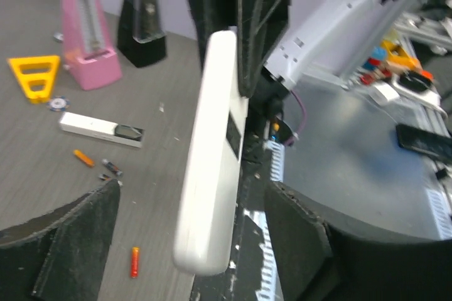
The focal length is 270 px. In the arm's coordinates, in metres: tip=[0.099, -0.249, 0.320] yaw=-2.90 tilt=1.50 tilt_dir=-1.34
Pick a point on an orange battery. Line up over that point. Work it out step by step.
Orange battery: pixel (78, 153)
Going straight down, the gripper lands at: (194, 184)
Error right in the picture ~ -0.163 m
Error up in the picture ~ 0.209 m
Picture right, in the arm's axes = (cos(yaw), sin(yaw)) = (cos(-2.90), sin(-2.90)) = (-0.971, -0.239)
Picture up, in the arm's axes = (-sin(yaw), cos(yaw)) = (0.239, -0.971)
Move = error right * picture right + error up * picture up = -0.163 * (-0.971, -0.239) + 0.209 * (0.239, -0.971) = (0.208, -0.164) m
Goal = tip + move = (0.099, -0.249) + (0.208, -0.164) = (0.307, -0.413) m
Distance to move = sqrt(0.208**2 + (-0.164)**2) = 0.265 m
Lined up before moving (within 0.02 m)? 0.265 >= 0.02, so no
